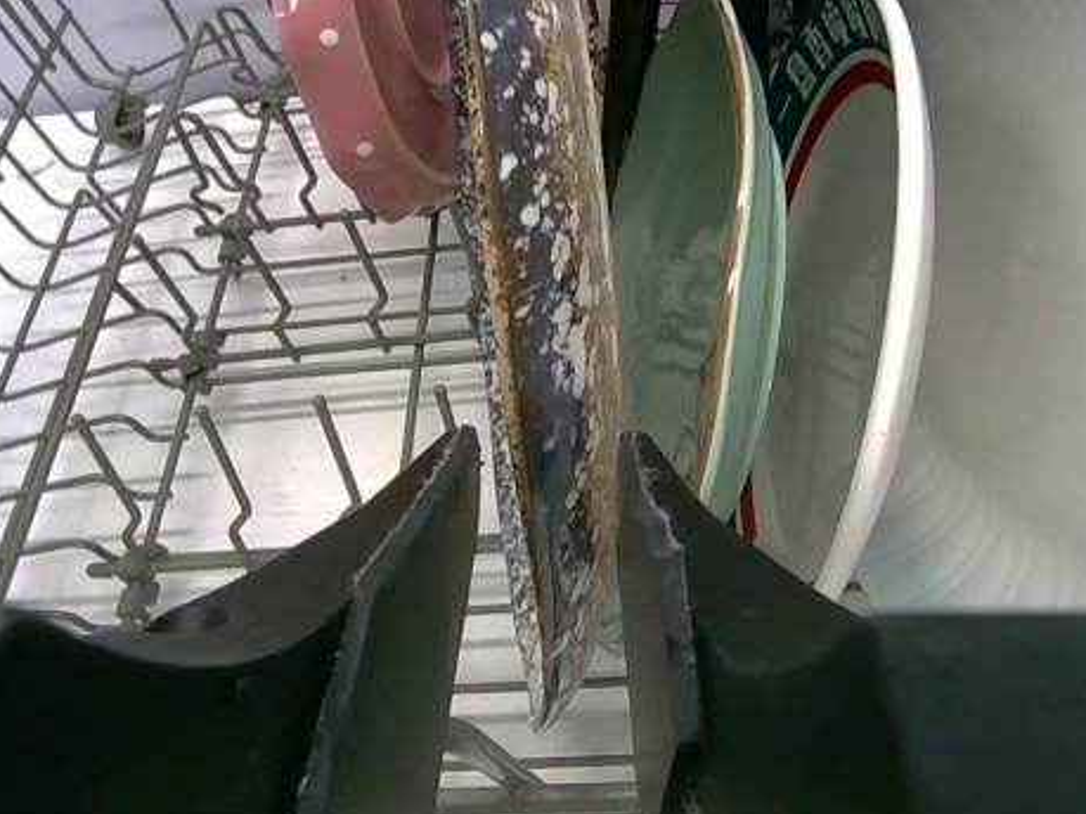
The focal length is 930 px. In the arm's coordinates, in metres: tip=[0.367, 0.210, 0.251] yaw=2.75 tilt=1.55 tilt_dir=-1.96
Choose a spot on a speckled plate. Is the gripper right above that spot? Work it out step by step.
Speckled plate: at (533, 183)
Spot straight below the gripper: (546, 455)
Gap right in the picture ≈ 0.005 m
Gap up in the picture ≈ 0.026 m
Picture right, in the arm's axes = (cos(yaw), sin(yaw)) = (cos(2.75), sin(2.75)) = (-0.924, 0.382)
Picture up, in the arm's axes = (-sin(yaw), cos(yaw)) = (-0.382, -0.924)
Move = gap right × picture right + gap up × picture up = 0.005 × (-0.924, 0.382) + 0.026 × (-0.382, -0.924) = (-0.015, -0.022) m
New position = tip + move = (0.367, 0.210) + (-0.015, -0.022) = (0.352, 0.188) m
Length of the move = √((-0.015)² + (-0.022)²) = 0.027 m
Lined up (within 0.02 m)? 0.027 ≥ 0.02, so no
